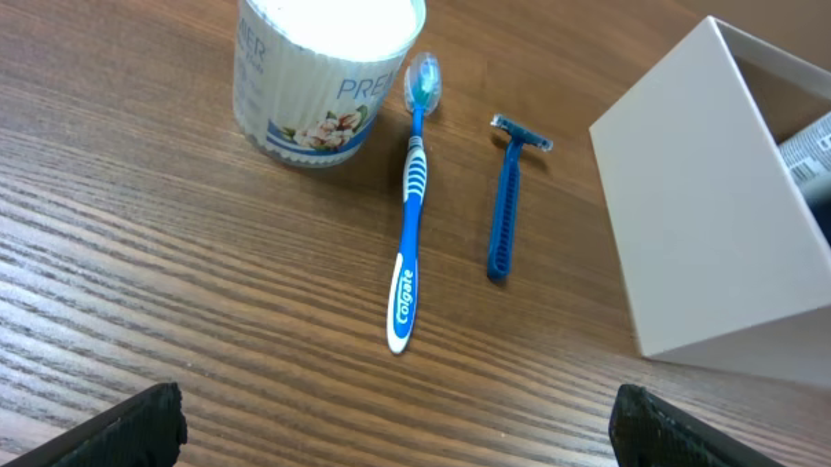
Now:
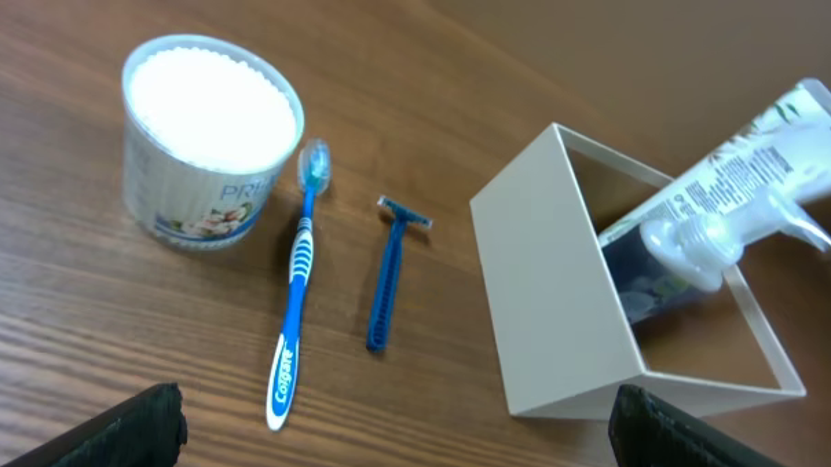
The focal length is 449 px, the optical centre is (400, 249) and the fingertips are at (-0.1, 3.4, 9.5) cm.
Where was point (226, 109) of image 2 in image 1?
out of view
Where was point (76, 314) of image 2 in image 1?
[196, 225]
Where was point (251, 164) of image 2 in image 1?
[371, 52]
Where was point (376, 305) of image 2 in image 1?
[496, 230]
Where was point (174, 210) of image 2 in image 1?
[287, 113]
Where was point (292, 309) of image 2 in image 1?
[408, 229]
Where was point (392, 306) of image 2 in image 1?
[513, 232]
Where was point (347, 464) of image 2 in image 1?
[473, 395]
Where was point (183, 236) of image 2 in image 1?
[295, 148]
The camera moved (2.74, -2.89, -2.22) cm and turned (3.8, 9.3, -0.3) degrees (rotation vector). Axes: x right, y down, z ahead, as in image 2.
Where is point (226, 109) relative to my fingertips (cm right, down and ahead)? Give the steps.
In image 1: out of view, so can't triangulate
Depth ≈ 20.7 cm
Right of the camera = (x − centre x) × depth ÷ focal length = (226 − 400) × 20.7 ÷ 449 = -8.0 cm
Down from the camera = (y − centre y) × depth ÷ focal length = (109 − 249) × 20.7 ÷ 449 = -6.5 cm
Offset = (right, down, depth) − fingertips = (-8.0, -6.5, 20.7) − (-0.1, 3.4, 9.5) = (-7.9, -9.9, 11.2) cm
Between the fingers? no
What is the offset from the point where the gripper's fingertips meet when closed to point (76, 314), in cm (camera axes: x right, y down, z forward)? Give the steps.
In image 1: (196, 225)
Lens distortion: small
With the camera's turn undone = (196, 225) rotated by (-3.8, -9.3, 0.3) degrees = (101, 253)
Shift in y = 253 − 314 = -61 px
Pixels from centre = 253 − 249 = 4 px
Depth = (focal length × move down − pixels from centre × move ahead) ÷ shift = (449 × (-2.89) − 4 × (-2.22)) ÷ (-61) = (-1297.61 − (-8.88)) ÷ (-61) = -1288.73 ÷ (-61) = 21.1 cm
Right of the camera ≈ -15.4 cm
Down from the camera ≈ 3.1 cm
Offset = (right, down, depth) − fingertips = (-15.4, 3.1, 21.1) − (-0.1, 3.4, 9.5) = (-15.3, -0.3, 11.6) cm
Between the fingers? no
